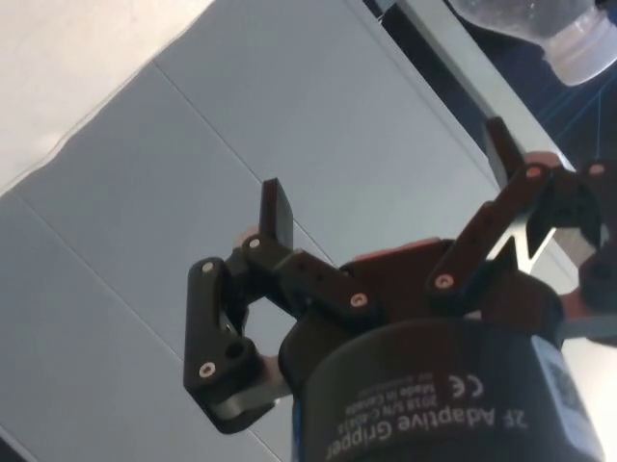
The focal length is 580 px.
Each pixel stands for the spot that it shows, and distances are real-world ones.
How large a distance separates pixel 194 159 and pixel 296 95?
0.26 meters

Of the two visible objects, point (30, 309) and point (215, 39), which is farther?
point (30, 309)

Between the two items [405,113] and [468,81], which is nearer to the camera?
[405,113]

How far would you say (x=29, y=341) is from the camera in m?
1.36

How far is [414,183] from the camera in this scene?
52.36 inches

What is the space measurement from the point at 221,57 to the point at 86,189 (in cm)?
41.3

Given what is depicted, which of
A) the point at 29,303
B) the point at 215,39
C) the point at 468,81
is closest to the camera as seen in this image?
the point at 215,39

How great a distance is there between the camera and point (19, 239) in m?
1.31

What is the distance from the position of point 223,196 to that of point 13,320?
56.0 centimetres

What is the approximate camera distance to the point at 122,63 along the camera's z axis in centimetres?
58.2

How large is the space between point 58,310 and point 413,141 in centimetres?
89.2

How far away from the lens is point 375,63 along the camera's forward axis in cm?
127.0

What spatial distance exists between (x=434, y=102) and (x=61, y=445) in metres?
1.19

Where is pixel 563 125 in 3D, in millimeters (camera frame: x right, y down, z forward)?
(1053, -483, 2462)

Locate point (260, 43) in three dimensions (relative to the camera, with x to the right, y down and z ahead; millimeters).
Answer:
(-106, -420, 1249)

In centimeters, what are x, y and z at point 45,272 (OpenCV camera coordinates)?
(-59.6, 7.1, 133.0)

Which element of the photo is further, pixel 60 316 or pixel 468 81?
pixel 468 81

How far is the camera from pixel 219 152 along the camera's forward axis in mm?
1293

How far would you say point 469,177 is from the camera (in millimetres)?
1335

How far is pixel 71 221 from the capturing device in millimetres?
1309

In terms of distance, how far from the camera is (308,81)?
50.02 inches

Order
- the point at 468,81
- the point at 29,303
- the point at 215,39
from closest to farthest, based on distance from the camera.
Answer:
the point at 215,39
the point at 29,303
the point at 468,81

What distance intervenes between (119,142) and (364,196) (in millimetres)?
553
